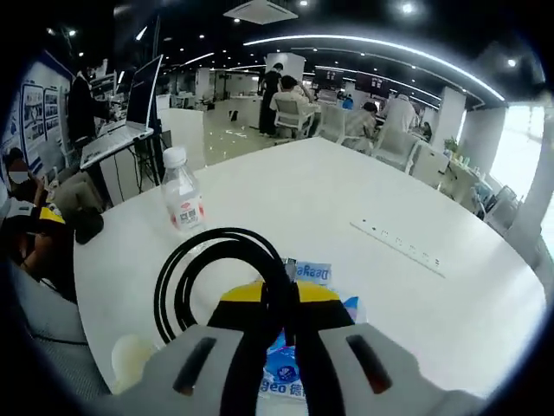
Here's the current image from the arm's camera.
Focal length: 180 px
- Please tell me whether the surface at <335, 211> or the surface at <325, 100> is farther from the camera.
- I think the surface at <325, 100>.
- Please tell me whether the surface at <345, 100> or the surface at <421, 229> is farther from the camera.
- I think the surface at <345, 100>.
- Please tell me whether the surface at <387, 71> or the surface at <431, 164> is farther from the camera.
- I think the surface at <387, 71>.
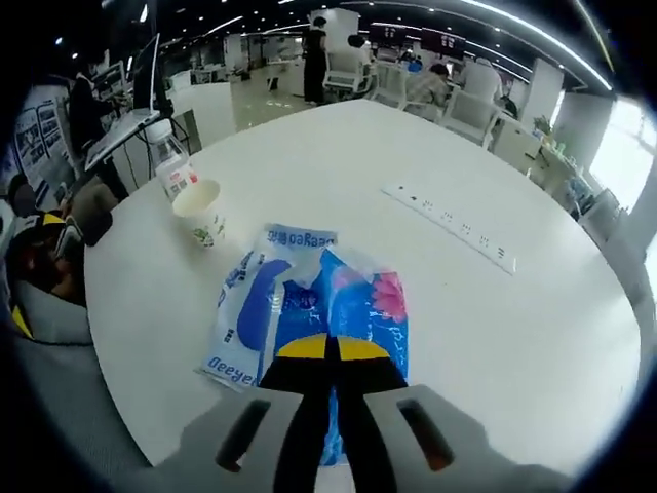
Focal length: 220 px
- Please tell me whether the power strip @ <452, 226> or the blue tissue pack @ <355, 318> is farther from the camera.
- I think the power strip.
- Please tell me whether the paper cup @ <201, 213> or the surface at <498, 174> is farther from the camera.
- I think the surface at <498, 174>.
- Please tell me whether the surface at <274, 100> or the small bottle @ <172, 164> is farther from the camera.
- I think the surface at <274, 100>.
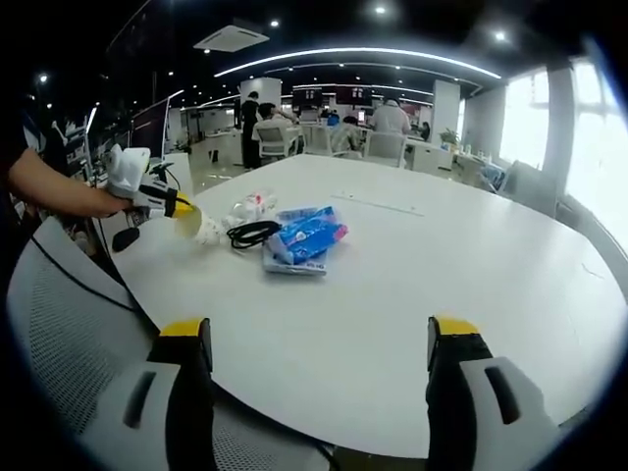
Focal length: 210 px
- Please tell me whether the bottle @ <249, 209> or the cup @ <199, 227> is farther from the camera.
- I think the bottle.
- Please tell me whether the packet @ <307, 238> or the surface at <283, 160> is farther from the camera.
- I think the surface at <283, 160>.
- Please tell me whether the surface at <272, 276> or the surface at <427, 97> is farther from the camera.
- I think the surface at <427, 97>.
